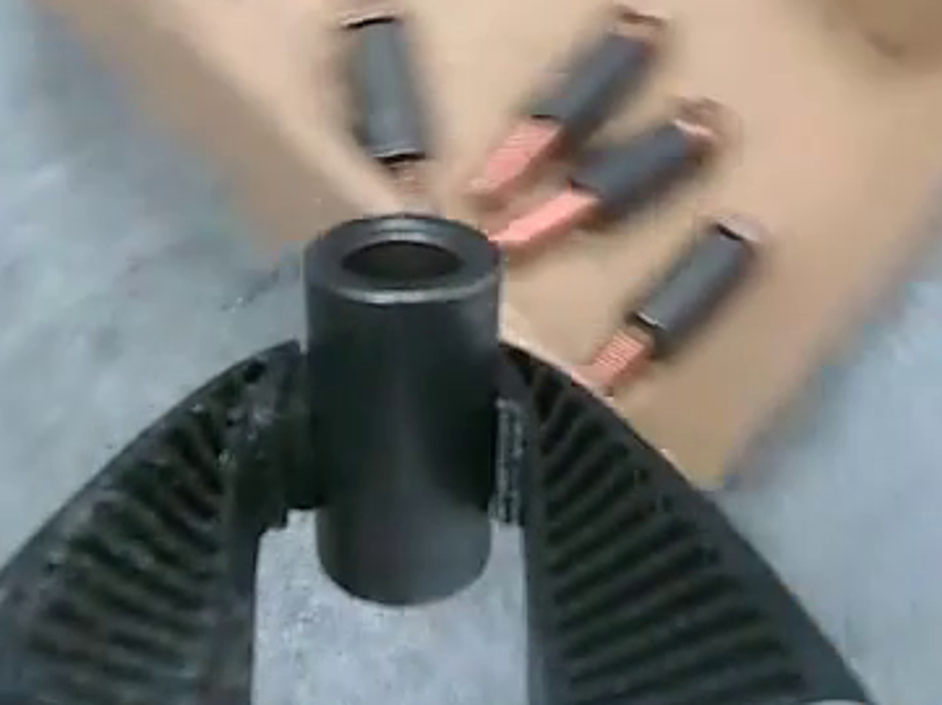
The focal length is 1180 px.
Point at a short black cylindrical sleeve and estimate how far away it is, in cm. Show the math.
Pixel: (405, 515)
Opposite edges: (403, 215), (403, 604)
Size in the image = 604 - 215 = 389 px
Real size ≈ 4.3 cm
Depth = focal length · real size / size in the image = 1180 · 4.3 / 389 = 13.0 cm
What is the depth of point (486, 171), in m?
0.31
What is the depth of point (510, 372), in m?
0.13
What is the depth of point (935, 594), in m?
0.32
